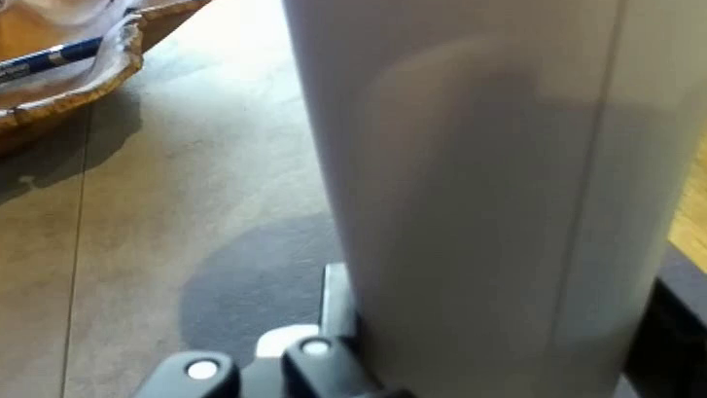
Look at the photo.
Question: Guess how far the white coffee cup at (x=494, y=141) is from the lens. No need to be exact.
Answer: 4in

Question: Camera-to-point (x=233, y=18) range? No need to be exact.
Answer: 21in

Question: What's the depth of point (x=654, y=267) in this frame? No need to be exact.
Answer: 5in

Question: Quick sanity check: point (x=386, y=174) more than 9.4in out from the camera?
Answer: No

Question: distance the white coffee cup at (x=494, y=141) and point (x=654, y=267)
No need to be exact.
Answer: 2in

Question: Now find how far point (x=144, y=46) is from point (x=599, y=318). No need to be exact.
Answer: 14in

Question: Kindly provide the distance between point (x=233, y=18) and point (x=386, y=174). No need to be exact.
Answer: 18in

